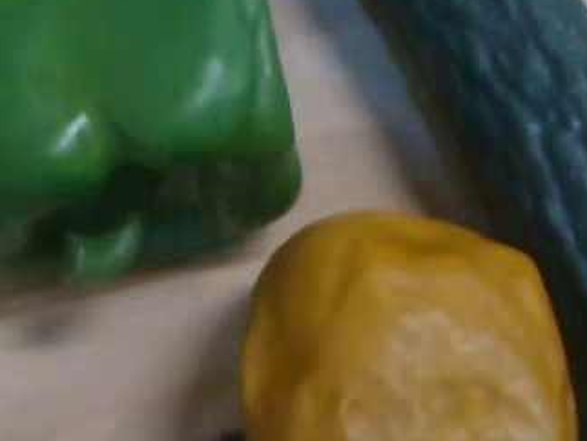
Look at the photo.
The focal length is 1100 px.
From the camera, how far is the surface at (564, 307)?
Maybe 19.9 cm.
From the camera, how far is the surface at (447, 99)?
Maybe 20.9 cm.
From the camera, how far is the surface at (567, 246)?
Maybe 19.8 cm.
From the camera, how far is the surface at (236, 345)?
Maybe 21.6 cm.
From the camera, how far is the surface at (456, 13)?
Maybe 20.3 cm.
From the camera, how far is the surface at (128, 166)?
Maybe 17.7 cm.
